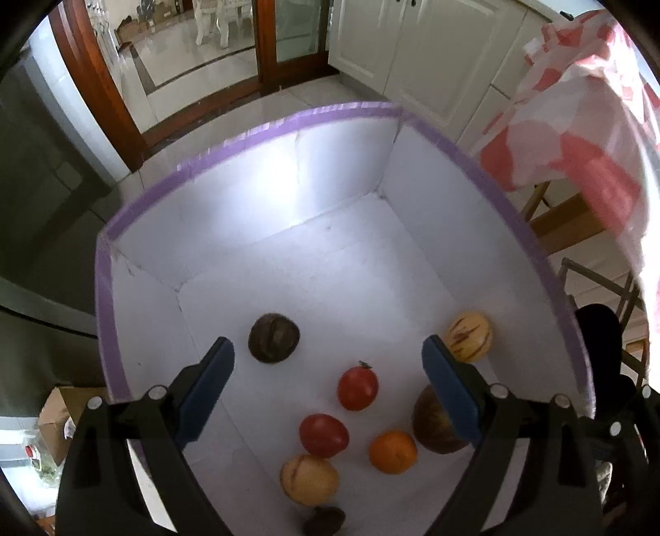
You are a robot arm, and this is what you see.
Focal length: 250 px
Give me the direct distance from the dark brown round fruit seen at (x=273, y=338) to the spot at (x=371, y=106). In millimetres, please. 187 mm
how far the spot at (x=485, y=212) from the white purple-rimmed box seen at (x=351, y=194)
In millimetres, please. 133 mm
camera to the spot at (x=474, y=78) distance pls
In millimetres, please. 512 mm
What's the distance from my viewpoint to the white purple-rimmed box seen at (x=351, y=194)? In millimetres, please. 245 mm
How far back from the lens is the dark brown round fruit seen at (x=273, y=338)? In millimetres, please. 183 mm
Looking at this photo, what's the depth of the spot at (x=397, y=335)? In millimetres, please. 212 mm
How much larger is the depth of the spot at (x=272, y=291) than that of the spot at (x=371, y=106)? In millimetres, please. 64 mm
